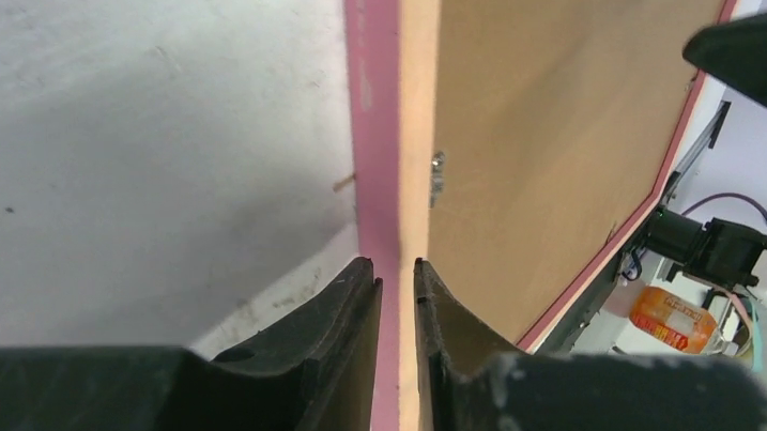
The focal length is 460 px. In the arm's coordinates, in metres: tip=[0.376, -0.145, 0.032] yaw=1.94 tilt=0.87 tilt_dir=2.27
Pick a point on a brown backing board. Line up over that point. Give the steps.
Brown backing board: pixel (567, 25)
Going straight down, the gripper lands at: (345, 236)
Gap right in the image ≈ 0.137 m
Gap up in the image ≈ 0.047 m
Image right, in the arm's axes = (cos(yaw), sin(yaw)) = (cos(1.94), sin(1.94)) = (-0.361, 0.933)
Image up, in the arm's axes = (-sin(yaw), cos(yaw)) = (-0.933, -0.361)
Move = gap right × image right + gap up × image up = 0.137 × (-0.361, 0.933) + 0.047 × (-0.933, -0.361) = (-0.093, 0.111) m
Target = tip + move = (0.376, -0.145) + (-0.093, 0.111) = (0.283, -0.034) m
Distance to move = √((-0.093)² + 0.111²) = 0.145 m
Lined up before moving (within 0.02 m)? 0.145 ≥ 0.02, so no
